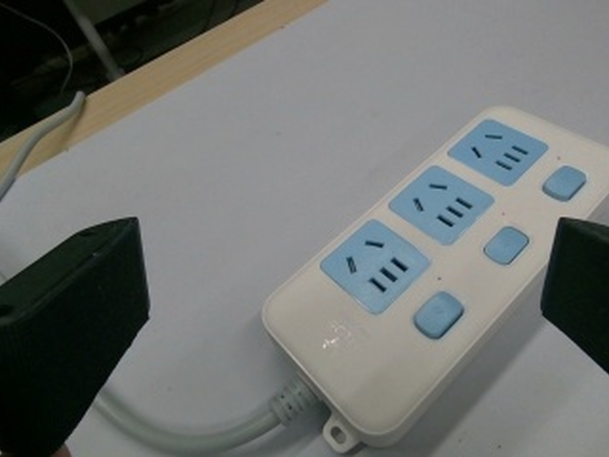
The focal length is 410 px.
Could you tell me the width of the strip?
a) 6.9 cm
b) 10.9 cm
a)
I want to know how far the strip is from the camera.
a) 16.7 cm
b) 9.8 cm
a)
